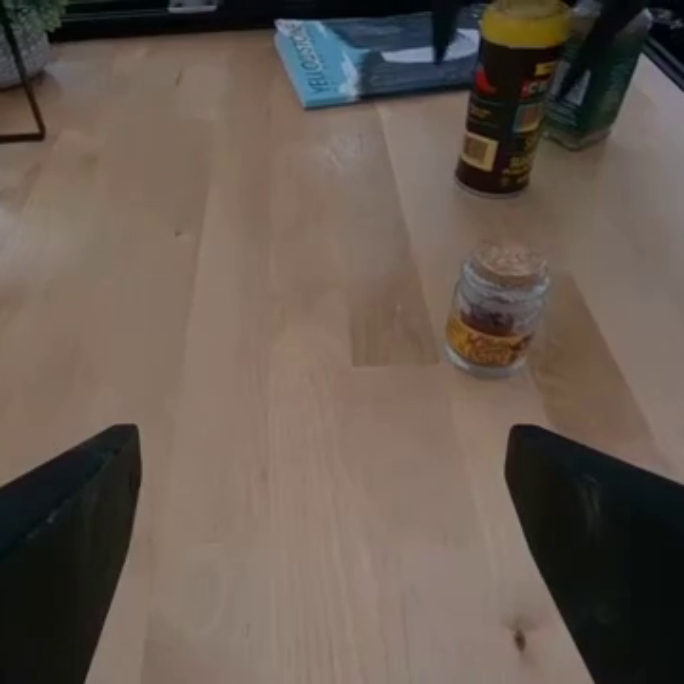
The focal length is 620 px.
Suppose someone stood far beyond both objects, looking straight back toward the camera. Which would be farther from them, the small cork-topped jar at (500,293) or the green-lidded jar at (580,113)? The small cork-topped jar
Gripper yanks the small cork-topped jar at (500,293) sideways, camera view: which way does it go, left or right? Left
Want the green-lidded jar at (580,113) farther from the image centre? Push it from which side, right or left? Left
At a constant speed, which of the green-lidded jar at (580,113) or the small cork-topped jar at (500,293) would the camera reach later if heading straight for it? The green-lidded jar
